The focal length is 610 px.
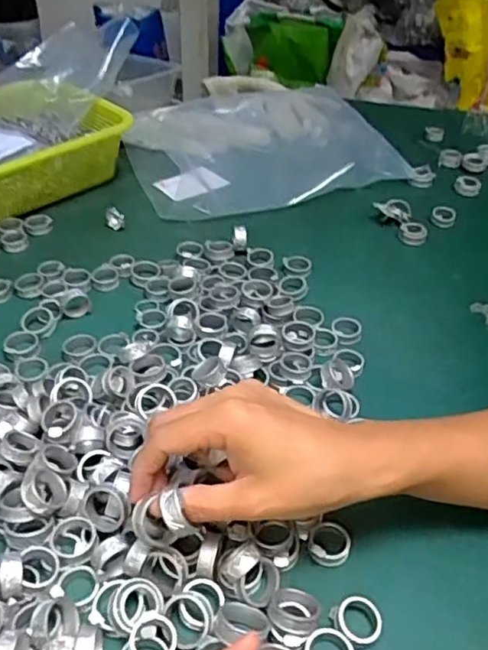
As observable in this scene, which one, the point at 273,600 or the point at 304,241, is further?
the point at 304,241

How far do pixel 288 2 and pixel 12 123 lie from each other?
160.5 cm

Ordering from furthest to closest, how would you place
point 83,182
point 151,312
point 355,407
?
point 83,182 → point 151,312 → point 355,407

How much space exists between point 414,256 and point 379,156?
172 mm

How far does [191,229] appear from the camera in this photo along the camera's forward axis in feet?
2.022

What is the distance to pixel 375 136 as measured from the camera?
732 mm

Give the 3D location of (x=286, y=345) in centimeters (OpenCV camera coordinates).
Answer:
(3.3, 1.6, 46.8)

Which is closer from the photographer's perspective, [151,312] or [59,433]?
[59,433]

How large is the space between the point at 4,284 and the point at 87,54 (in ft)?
1.158

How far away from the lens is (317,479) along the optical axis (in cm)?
29.6

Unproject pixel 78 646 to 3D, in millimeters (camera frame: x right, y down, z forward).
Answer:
(-79, 153, 290)

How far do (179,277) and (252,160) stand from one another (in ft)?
0.847

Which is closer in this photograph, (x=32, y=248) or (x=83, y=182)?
(x=32, y=248)

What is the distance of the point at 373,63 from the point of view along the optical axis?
158.2 centimetres

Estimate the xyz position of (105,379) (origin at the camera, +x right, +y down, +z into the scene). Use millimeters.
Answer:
(-97, 38, 424)

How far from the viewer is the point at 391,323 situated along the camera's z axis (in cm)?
50.5

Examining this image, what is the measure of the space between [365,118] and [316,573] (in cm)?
59.9

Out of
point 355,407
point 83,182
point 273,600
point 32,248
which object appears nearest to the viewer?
point 273,600

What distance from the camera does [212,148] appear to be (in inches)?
28.89

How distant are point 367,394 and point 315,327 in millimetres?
72

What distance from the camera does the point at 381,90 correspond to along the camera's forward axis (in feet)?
5.380

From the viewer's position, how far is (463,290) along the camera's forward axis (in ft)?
1.777

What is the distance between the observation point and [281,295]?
0.513 meters
